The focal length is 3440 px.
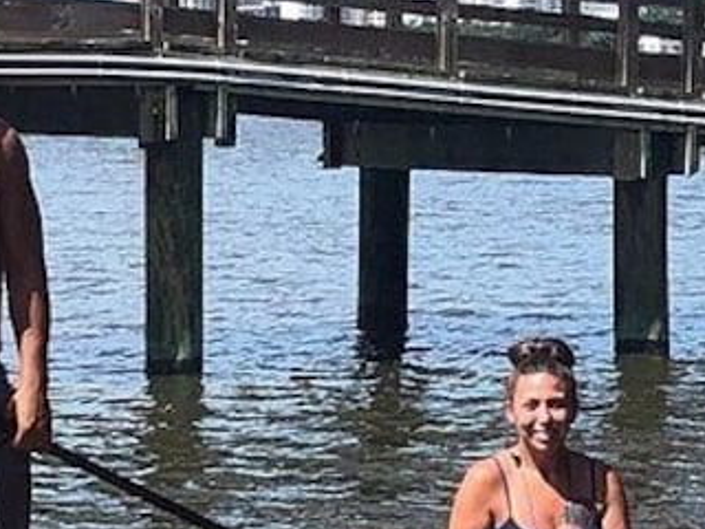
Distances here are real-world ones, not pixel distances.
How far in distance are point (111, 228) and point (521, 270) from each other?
9.19 metres

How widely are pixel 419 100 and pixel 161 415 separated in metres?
2.88

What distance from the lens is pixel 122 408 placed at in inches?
713

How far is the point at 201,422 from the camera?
17.5 m

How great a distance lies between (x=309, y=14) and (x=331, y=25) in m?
1.86

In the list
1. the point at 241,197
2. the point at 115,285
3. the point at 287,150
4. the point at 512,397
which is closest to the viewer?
the point at 512,397

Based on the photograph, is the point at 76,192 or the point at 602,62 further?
the point at 76,192

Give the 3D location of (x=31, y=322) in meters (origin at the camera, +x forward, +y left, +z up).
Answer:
(8.03, 0.75, -0.14)

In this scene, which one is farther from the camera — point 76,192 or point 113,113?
point 76,192

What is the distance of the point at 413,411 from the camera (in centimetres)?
1835

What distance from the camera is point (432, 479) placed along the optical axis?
51.2 feet

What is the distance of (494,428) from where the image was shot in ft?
57.2

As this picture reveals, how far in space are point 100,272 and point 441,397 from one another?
41.6 feet

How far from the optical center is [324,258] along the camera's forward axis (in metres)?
34.0

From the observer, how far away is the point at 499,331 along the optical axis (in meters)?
24.4

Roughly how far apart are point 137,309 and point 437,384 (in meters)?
6.38

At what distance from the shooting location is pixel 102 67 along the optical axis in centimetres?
1842

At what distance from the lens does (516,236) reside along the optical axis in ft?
129

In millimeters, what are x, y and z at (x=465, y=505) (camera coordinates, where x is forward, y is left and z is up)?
(8985, -296, -630)

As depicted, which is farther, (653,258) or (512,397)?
(653,258)

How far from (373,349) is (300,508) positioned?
24.5 feet

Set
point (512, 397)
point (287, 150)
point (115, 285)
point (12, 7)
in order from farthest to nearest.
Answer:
point (287, 150), point (115, 285), point (12, 7), point (512, 397)

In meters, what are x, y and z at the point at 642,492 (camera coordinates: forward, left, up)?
(15.16, -1.28, -1.00)
